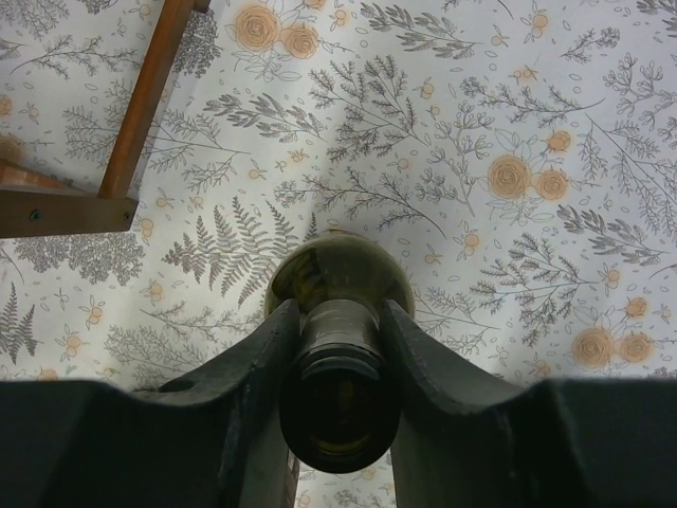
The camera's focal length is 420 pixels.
**Question:** Report the depth value at point (x=66, y=262). Measure in inches. Answer in JSON.
**Answer:** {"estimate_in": 15.0}

**Question:** Let me know the depth of point (x=212, y=86). Measure in inches. Answer in JSON.
**Answer:** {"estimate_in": 14.5}

**Question:** Tell me how far it is between point (x=186, y=194) and point (x=212, y=86). Measure in inches. Answer in JSON.
**Answer:** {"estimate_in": 3.9}

**Question:** Q: distance between point (x=51, y=133) and point (x=607, y=275) (inches)? Answer in JSON.
**Answer:** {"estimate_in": 20.8}

**Question:** Camera-to-point (x=510, y=378) range (inches)? Answer in JSON.
**Answer:** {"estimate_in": 15.5}

**Question:** Please report the distance between the lens and point (x=51, y=133). Measure in inches. Answer in JSON.
**Answer:** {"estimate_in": 14.6}

**Question:** Need depth of point (x=607, y=275) from the camera. Measure in inches. Answer in JSON.
**Answer:** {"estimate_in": 15.2}

